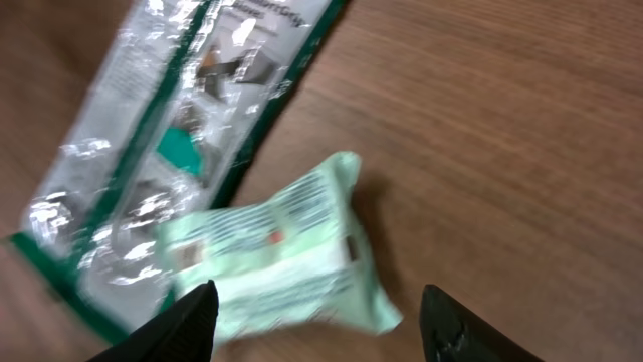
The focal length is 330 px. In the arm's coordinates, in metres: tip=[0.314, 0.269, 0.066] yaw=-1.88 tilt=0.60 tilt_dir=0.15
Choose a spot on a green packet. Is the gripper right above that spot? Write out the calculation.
Green packet: at (279, 250)
Where the gripper would land: (345, 277)
Offset right in the image ≈ -0.032 m
Offset up in the image ≈ 0.009 m
Image right, in the arm's axes = (cos(yaw), sin(yaw)) = (cos(-1.88), sin(-1.88)) = (-0.304, -0.953)
Image up, in the arm's axes = (-sin(yaw), cos(yaw)) = (0.953, -0.304)
Move = offset right × image right + offset up × image up = -0.032 × (-0.304, -0.953) + 0.009 × (0.953, -0.304) = (0.018, 0.028) m
Target = tip + move = (0.314, 0.269) + (0.018, 0.028) = (0.332, 0.297) m
Distance to move = √(0.018² + 0.028²) = 0.033 m
Lined up (within 0.02 m)? 0.033 ≥ 0.02, so no
